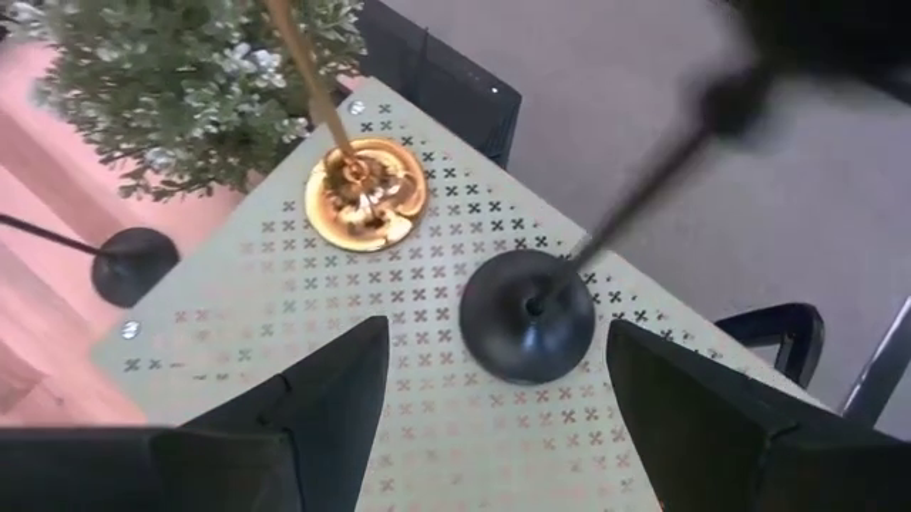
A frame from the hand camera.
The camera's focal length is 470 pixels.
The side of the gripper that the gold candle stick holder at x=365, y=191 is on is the left.
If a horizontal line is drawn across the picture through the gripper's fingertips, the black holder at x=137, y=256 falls above it.
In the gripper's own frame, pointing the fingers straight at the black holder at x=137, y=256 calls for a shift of 26.5 centimetres to the left and 7.2 centimetres down.
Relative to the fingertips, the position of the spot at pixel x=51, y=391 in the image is lower.
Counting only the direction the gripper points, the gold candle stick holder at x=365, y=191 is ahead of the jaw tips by 13.8 centimetres.
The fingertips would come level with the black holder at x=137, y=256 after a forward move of 24.9 centimetres.
